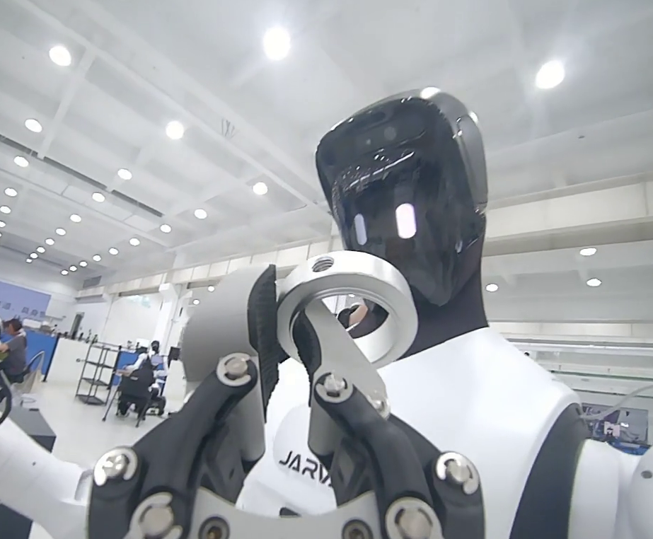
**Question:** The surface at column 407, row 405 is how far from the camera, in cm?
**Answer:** The camera is 26 cm from the surface at column 407, row 405.

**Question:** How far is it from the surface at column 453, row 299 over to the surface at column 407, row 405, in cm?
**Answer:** Somewhere around 14 cm.

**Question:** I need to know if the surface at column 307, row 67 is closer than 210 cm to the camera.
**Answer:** no

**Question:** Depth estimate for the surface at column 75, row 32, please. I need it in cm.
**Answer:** Close to 380 cm.

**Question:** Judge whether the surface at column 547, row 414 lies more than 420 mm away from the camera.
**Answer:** no

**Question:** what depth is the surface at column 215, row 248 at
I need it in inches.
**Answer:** The depth is 302 in.

